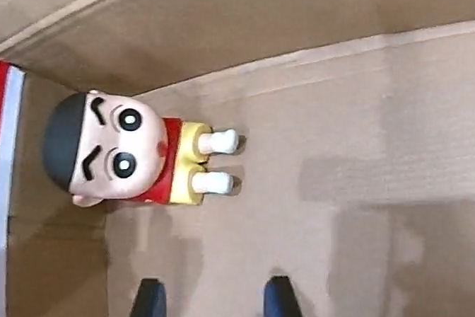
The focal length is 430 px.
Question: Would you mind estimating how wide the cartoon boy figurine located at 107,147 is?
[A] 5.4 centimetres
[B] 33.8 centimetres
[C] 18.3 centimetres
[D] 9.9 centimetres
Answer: A

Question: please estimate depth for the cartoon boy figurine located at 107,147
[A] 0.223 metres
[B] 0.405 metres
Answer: A

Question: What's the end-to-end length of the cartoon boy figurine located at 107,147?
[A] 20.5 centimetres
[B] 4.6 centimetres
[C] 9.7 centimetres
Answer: C

